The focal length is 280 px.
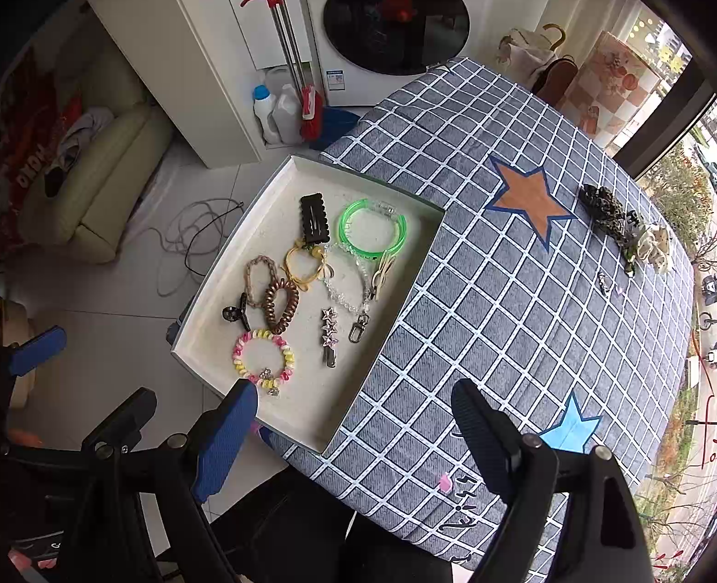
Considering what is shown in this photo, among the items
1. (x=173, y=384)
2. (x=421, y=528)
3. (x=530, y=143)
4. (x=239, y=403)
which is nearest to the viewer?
(x=239, y=403)

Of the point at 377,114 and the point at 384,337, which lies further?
the point at 377,114

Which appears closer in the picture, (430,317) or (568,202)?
(430,317)

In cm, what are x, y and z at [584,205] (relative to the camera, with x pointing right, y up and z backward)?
(36.8, 14.6, -33.6)

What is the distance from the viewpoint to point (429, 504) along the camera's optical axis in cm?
24.7

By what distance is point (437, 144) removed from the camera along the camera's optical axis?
1.204ft

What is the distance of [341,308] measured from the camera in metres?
0.307

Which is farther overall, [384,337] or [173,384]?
[173,384]

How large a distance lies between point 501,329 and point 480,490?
0.196 m

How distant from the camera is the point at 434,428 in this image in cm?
27.2

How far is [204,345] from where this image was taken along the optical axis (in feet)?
1.002

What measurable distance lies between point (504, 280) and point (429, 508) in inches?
11.23

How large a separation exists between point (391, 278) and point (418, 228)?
7.2 centimetres

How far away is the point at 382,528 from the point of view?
261mm

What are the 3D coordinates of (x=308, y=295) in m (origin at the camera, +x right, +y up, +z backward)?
(-0.056, -0.005, -0.312)

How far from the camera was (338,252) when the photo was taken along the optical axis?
1.058 feet

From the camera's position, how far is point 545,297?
30.3 centimetres

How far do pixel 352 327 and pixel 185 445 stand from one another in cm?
23.7

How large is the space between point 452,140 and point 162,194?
1.301m

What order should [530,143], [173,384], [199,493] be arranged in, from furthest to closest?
[173,384] > [530,143] > [199,493]

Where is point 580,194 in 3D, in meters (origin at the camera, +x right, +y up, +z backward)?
(0.369, 0.167, -0.342)

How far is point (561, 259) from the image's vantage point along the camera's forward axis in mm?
315

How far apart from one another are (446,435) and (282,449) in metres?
0.184
